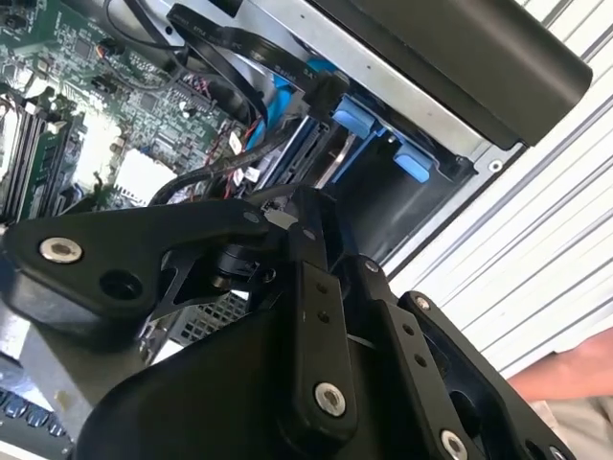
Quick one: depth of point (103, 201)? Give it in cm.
35.9 centimeters.
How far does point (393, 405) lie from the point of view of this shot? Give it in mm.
77 millimeters.
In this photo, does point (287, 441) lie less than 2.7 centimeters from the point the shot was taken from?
No.
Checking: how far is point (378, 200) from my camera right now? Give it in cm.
24.2 centimeters.
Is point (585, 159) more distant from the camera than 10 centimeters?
Yes.
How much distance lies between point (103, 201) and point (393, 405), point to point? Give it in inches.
14.1 inches.
